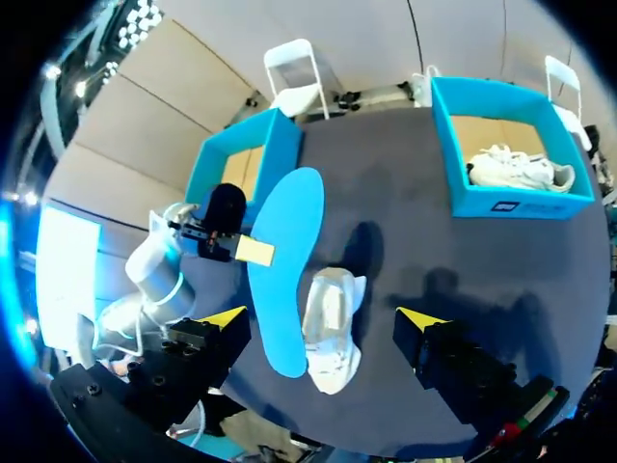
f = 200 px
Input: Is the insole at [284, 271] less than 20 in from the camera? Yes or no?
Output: Yes.
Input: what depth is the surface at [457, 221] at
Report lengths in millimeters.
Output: The camera is 364 mm from the surface at [457, 221].
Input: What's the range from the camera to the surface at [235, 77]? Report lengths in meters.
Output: That's 1.805 m.
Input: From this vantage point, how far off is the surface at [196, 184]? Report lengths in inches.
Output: The depth is 24.1 in.
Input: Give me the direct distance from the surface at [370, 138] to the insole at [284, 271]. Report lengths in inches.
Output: Best guess: 17.7 in.
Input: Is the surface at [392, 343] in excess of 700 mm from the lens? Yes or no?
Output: No.
